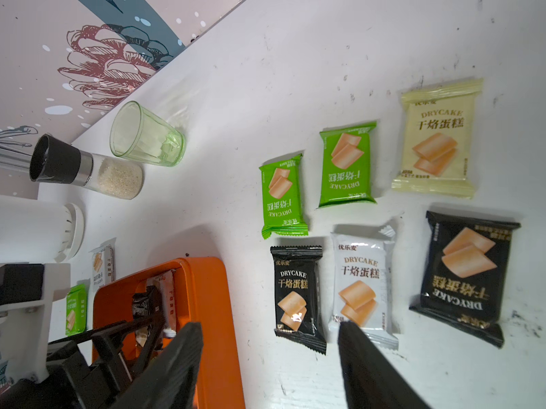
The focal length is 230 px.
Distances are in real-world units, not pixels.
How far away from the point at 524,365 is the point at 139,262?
433mm

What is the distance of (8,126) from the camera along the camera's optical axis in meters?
0.53

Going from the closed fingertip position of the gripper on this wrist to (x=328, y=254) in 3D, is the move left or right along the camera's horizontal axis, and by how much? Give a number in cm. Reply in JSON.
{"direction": "right", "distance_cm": 5.7}

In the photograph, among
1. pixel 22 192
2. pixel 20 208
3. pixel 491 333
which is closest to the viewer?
pixel 491 333

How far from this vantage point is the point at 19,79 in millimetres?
438

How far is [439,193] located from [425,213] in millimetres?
18

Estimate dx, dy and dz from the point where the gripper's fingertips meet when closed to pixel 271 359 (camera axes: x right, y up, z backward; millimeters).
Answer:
(0, -99, -143)

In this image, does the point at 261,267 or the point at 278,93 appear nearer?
the point at 261,267

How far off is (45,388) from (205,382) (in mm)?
118

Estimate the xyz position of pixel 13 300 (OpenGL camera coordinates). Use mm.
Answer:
(-201, -69, -172)

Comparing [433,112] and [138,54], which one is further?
[138,54]

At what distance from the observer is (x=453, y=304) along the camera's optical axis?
0.551 feet

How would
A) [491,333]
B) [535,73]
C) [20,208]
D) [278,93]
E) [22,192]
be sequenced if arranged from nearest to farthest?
[491,333]
[535,73]
[278,93]
[20,208]
[22,192]

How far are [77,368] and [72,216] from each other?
393 mm

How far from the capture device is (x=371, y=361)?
71mm

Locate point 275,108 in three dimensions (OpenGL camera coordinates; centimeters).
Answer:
(0.3, 11.2, -28.7)

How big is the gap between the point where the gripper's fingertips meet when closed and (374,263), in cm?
13.2

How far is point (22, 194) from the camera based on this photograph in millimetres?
630

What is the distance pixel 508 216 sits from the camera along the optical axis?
173 millimetres

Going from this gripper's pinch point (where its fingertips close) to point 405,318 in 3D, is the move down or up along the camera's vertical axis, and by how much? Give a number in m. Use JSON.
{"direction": "down", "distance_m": 0.037}

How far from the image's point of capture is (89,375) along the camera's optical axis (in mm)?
178

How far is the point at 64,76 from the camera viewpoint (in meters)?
0.45

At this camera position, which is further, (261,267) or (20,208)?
(20,208)

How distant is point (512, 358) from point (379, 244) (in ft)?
0.34

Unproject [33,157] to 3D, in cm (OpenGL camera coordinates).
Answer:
(-33.1, 6.0, -30.6)

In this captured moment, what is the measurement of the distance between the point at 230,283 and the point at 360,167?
189mm

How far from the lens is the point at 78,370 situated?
0.18m
